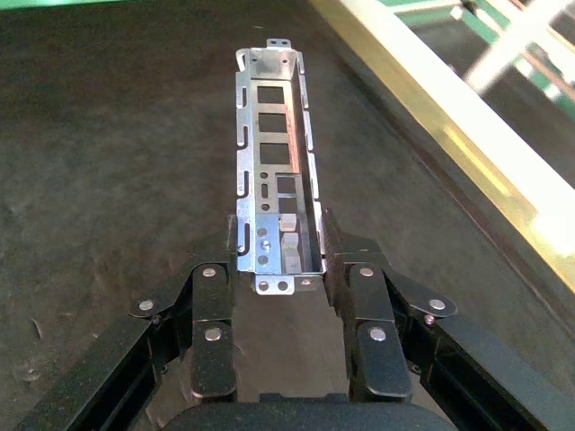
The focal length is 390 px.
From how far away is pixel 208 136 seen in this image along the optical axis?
26.1 centimetres

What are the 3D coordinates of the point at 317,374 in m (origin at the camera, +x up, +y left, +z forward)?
(-0.084, -0.016, 0.207)

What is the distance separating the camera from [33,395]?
6.06 inches

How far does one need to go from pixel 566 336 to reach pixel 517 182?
0.452ft

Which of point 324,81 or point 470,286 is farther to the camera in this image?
point 324,81

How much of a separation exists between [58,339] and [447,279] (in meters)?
0.237

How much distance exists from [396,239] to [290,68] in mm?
137

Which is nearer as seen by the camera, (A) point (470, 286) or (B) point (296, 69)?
(B) point (296, 69)

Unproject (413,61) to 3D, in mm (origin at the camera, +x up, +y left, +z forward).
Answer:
(157, -128, 409)

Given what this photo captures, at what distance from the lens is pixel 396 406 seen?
7.3cm

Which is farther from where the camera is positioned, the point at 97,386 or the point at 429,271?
the point at 429,271

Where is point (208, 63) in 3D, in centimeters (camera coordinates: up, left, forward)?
(11.7, 6.1, 29.7)

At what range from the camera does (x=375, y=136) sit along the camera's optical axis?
324 mm

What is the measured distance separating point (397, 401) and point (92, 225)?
175 millimetres

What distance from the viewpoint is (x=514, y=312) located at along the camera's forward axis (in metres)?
0.280

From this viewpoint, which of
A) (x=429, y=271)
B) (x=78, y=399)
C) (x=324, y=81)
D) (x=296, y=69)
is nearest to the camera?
(x=78, y=399)

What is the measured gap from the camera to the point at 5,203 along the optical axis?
189 mm

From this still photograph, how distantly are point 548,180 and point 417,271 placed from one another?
0.265 metres

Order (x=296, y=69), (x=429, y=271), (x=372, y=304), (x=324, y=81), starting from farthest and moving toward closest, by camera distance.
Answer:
1. (x=324, y=81)
2. (x=429, y=271)
3. (x=296, y=69)
4. (x=372, y=304)

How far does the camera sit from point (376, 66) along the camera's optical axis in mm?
367

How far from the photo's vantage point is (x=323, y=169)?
0.934 ft

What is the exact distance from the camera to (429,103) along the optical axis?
1.203ft

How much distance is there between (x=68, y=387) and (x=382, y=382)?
0.218 ft
